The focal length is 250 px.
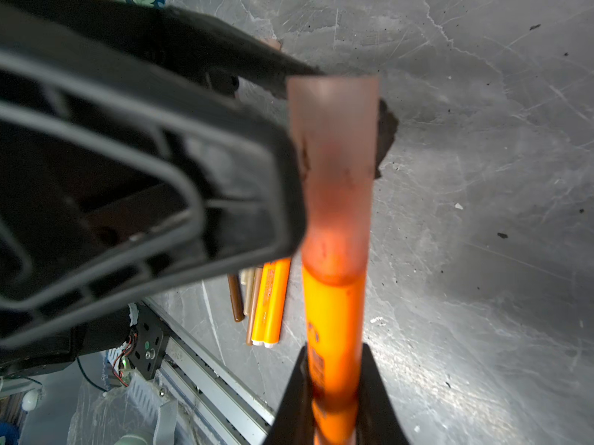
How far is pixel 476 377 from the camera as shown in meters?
0.164

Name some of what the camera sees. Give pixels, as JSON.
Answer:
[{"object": "orange pen", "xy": [333, 319]}, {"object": "cap", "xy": [332, 162]}]

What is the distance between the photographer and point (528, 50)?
16.5cm

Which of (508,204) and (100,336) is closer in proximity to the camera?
(508,204)

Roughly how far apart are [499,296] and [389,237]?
8.8cm

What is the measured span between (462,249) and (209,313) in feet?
0.997

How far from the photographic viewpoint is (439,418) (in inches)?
6.91

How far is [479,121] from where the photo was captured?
18.1 centimetres

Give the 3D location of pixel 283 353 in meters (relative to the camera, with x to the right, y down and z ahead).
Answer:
(-0.011, 0.128, 0.268)

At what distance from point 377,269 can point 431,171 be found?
92mm

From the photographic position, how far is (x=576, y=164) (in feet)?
0.465

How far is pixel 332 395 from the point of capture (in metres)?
0.068

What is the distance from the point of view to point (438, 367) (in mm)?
180

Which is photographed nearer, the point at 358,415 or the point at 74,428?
the point at 358,415

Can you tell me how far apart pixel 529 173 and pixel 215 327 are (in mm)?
356

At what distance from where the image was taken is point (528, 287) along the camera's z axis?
0.151 meters

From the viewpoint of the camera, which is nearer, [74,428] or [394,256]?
[394,256]

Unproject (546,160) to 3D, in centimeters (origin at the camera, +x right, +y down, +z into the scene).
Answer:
(17.7, -4.1, 15.2)
